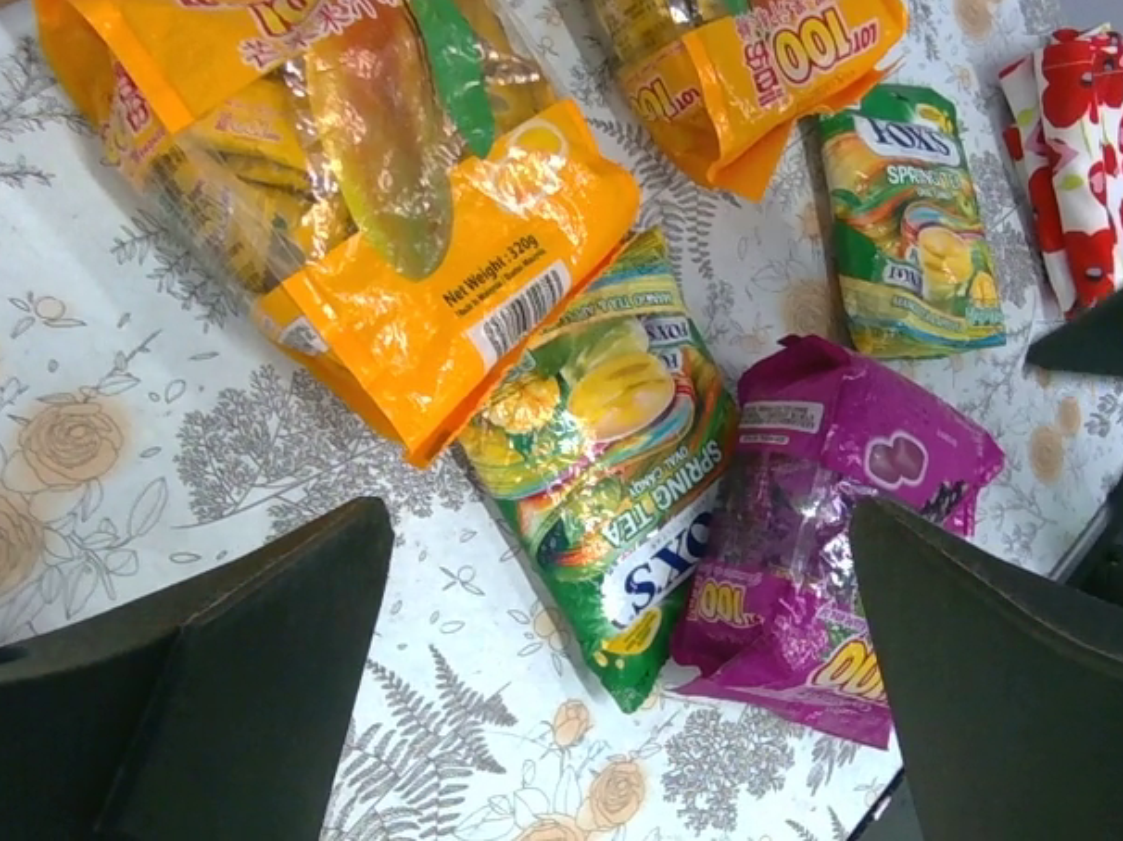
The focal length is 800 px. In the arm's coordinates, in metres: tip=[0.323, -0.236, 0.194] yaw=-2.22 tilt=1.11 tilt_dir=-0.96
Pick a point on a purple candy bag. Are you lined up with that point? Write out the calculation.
Purple candy bag: pixel (853, 438)
Spot straight below the gripper: (379, 515)
Gap right in the picture ≈ 0.168 m
Gap up in the picture ≈ 0.032 m
Picture right, in the arm's axes = (cos(yaw), sin(yaw)) = (cos(-2.22), sin(-2.22)) = (-0.605, -0.797)
Picture up, in the arm's axes = (-sin(yaw), cos(yaw)) = (0.797, -0.605)
Move = gap right × picture right + gap up × picture up = 0.168 × (-0.605, -0.797) + 0.032 × (0.797, -0.605) = (-0.076, -0.153) m
Goal = tip + move = (0.323, -0.236) + (-0.076, -0.153) = (0.247, -0.389) m
Length of the move = √((-0.076)² + (-0.153)²) = 0.171 m
Lined up (within 0.02 m)? 0.171 ≥ 0.02, so no
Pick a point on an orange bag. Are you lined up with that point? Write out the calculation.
Orange bag: pixel (312, 91)
Spot straight below the gripper: (379, 515)
Gap right in the picture ≈ -0.045 m
Gap up in the picture ≈ 0.123 m
Picture right, in the arm's axes = (cos(yaw), sin(yaw)) = (cos(-2.22), sin(-2.22)) = (-0.605, -0.797)
Picture up, in the arm's axes = (-sin(yaw), cos(yaw)) = (0.797, -0.605)
Move = gap right × picture right + gap up × picture up = -0.045 × (-0.605, -0.797) + 0.123 × (0.797, -0.605) = (0.125, -0.039) m
Goal = tip + move = (0.323, -0.236) + (0.125, -0.039) = (0.448, -0.275) m
Length of the move = √(0.125² + (-0.039)²) = 0.131 m
Lined up (within 0.02 m)? 0.131 ≥ 0.02, so no
